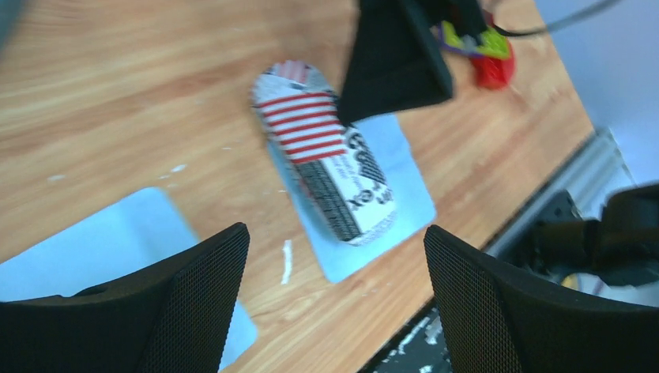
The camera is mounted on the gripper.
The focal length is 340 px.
Between pixel column 431, row 165 and pixel column 97, row 280, what's closest to the camera? -> Looks like pixel column 97, row 280.
Pixel column 97, row 280 and pixel column 431, row 165: distance (inches)? -> Around 12.0 in.
Where along the depth axis is pixel column 472, row 238, counting from the camera (inches)? -> I'd estimate 14.5 in.
Estimate depth: pixel column 197, row 27. (in inches) -> Somewhere near 10.7 in.
